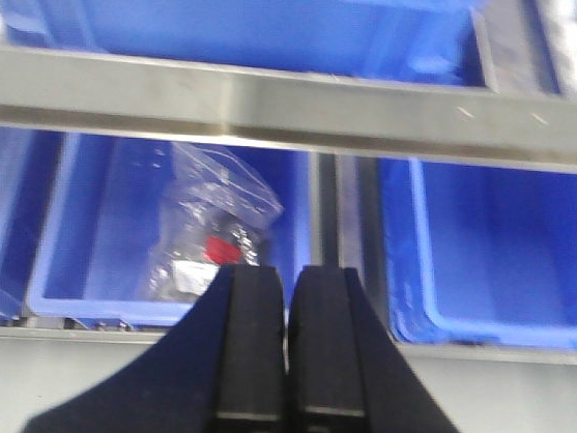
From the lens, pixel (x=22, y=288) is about 776 millimeters away.
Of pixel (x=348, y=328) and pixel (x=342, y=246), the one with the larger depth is pixel (x=342, y=246).
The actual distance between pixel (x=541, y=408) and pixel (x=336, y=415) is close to 1031 millimeters.
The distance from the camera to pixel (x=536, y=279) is 894 millimeters.
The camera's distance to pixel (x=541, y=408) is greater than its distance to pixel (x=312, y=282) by 842 millimeters.
